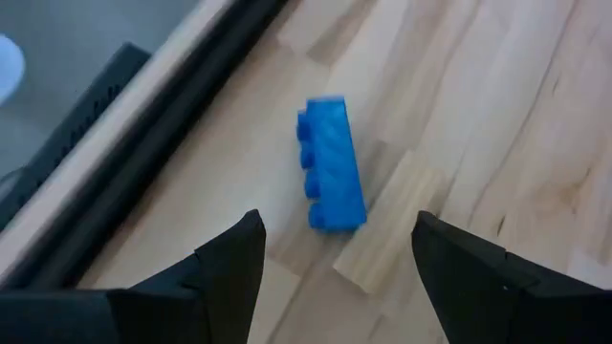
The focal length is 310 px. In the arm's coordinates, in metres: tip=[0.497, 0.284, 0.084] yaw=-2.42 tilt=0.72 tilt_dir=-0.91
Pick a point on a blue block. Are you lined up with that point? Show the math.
Blue block: at (337, 214)
Going straight down, the gripper lands at: (322, 251)
Offset right in the image ~ 0.004 m
Offset up in the image ~ 0.012 m
Image right, in the arm's axes = (cos(yaw), sin(yaw)) = (cos(-2.42), sin(-2.42)) = (-0.751, -0.661)
Image up, in the arm's axes = (-sin(yaw), cos(yaw)) = (0.661, -0.751)
Move = offset right * image right + offset up * image up = 0.004 * (-0.751, -0.661) + 0.012 * (0.661, -0.751) = (0.005, -0.012) m
New position = tip + move = (0.497, 0.284) + (0.005, -0.012) = (0.502, 0.272) m
Length of the move = sqrt(0.005**2 + (-0.012)**2) = 0.013 m
Lined up (within 0.02 m)? 0.013 < 0.02, so yes
